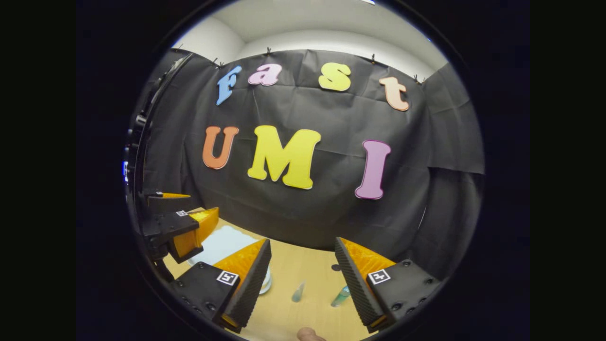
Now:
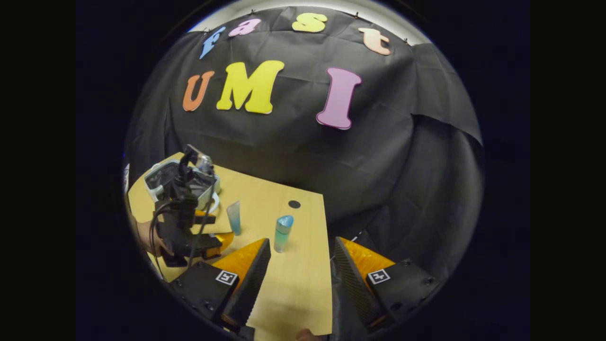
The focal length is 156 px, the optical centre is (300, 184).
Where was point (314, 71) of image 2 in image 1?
[349, 143]
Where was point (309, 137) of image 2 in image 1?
[348, 209]
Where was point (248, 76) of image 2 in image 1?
[283, 145]
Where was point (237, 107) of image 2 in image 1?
[274, 179]
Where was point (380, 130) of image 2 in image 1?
[406, 192]
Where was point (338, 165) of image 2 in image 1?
[373, 229]
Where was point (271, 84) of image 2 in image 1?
[310, 159]
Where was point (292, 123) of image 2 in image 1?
[331, 196]
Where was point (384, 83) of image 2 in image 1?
[407, 143]
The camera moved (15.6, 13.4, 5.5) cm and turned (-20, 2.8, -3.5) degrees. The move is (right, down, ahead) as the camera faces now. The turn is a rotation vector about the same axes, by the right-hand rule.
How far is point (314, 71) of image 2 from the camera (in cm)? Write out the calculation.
Same point in image 1: (349, 143)
Lens distortion: too large to triangulate
Depth ~ 53.6 cm
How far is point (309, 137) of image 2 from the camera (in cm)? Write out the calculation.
Same point in image 1: (348, 209)
Lens distortion: too large to triangulate
Depth ~ 70.4 cm
